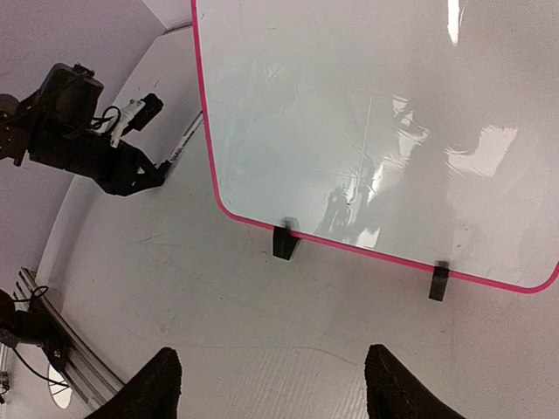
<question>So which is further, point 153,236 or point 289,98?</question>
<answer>Point 153,236, by depth.</answer>
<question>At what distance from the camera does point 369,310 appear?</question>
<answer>268mm, roughly.</answer>
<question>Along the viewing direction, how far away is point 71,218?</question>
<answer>Close to 540mm.</answer>
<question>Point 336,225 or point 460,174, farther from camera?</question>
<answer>Point 336,225, by depth.</answer>
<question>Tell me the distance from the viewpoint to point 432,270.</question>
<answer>233mm, roughly.</answer>
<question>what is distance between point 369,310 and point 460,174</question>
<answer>Roughly 152mm in a straight line.</answer>
